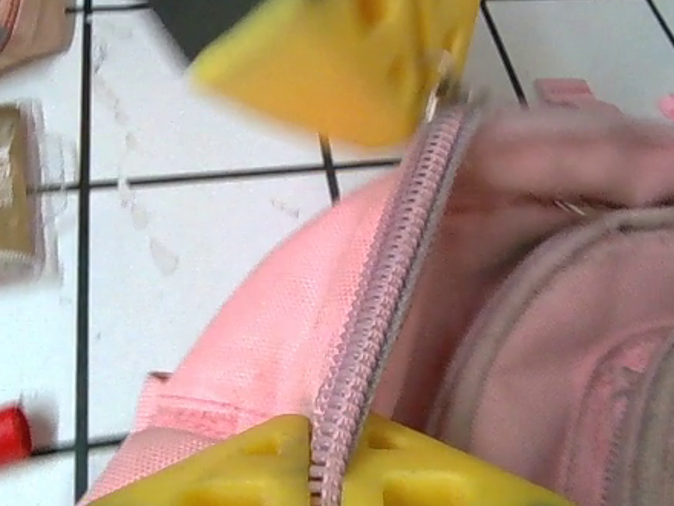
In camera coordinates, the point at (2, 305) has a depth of 20.9 cm.
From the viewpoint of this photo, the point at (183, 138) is 25.2 cm away.
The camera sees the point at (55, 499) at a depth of 18.6 cm.
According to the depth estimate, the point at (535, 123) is 12.4 cm from the camera.
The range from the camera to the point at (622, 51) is 31.6 cm.
